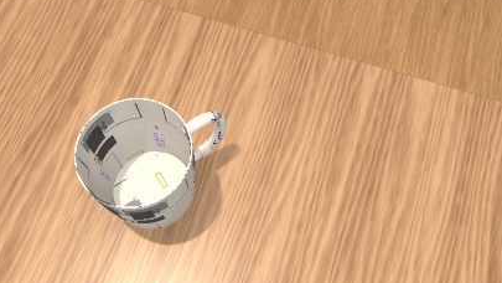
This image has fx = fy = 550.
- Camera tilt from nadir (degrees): 22
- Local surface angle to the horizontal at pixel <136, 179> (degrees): 0
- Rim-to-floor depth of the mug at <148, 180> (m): 0.094
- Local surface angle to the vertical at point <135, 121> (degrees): 3
